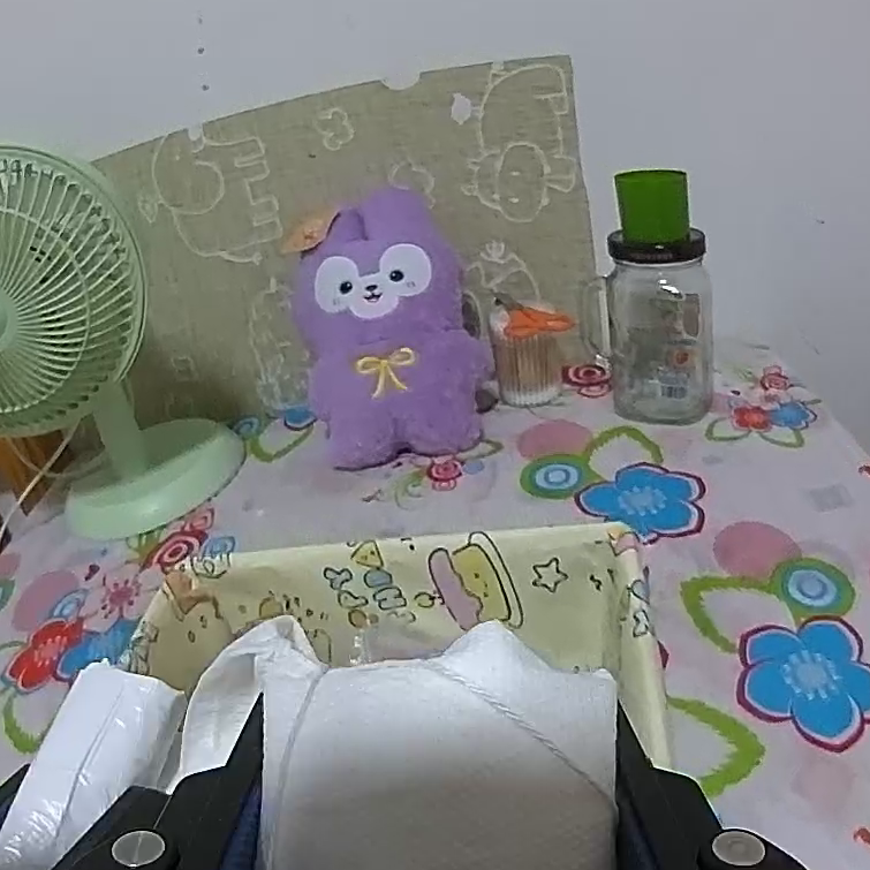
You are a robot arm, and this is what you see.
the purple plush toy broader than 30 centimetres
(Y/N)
N

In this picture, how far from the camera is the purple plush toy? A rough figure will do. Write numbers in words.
fifty centimetres

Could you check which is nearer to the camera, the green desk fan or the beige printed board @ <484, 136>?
the green desk fan

